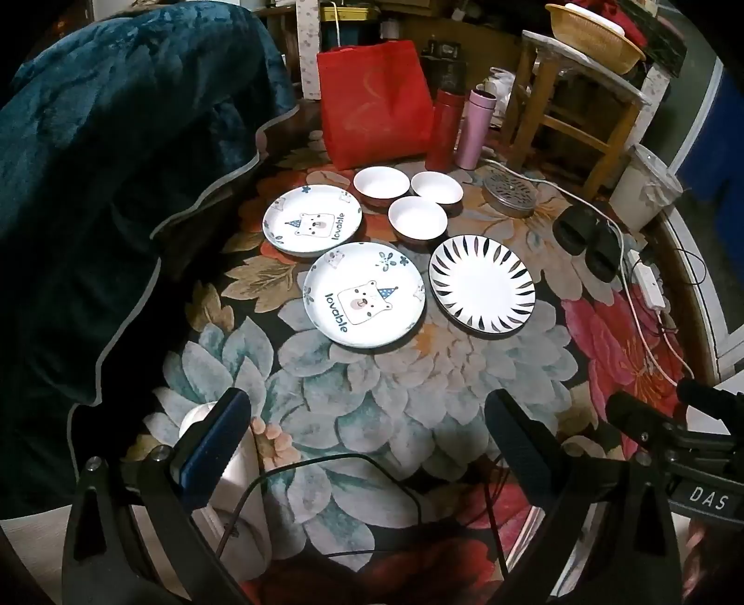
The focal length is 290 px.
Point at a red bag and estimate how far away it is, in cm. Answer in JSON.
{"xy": [375, 101], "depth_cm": 47.8}
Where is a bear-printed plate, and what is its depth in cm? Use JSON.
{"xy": [362, 292], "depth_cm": 46.0}
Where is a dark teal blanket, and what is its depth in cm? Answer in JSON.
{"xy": [179, 99], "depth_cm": 25.1}
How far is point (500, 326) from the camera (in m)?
0.435
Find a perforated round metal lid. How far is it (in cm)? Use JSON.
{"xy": [512, 196], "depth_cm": 56.9}
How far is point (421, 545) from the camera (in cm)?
28.5
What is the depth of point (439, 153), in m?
0.593
